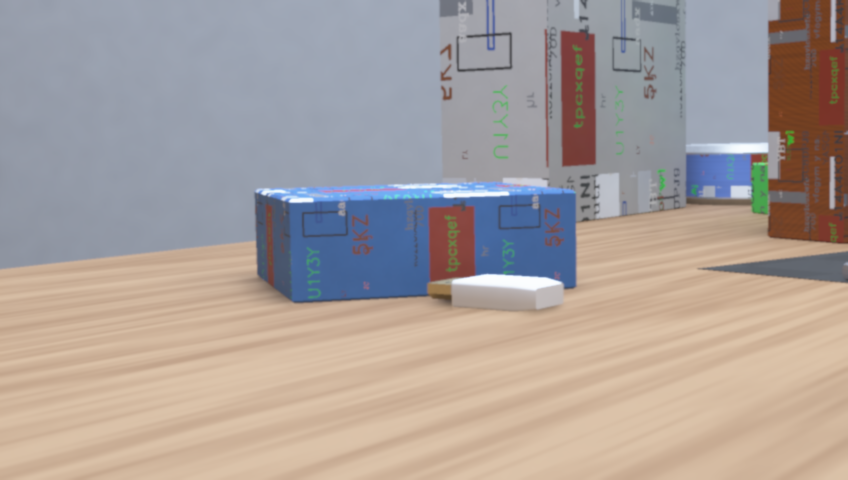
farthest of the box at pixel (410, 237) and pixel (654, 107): Pixel (654, 107).
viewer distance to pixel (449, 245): 14.3 in.
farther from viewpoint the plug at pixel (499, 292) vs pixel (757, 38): Pixel (757, 38).
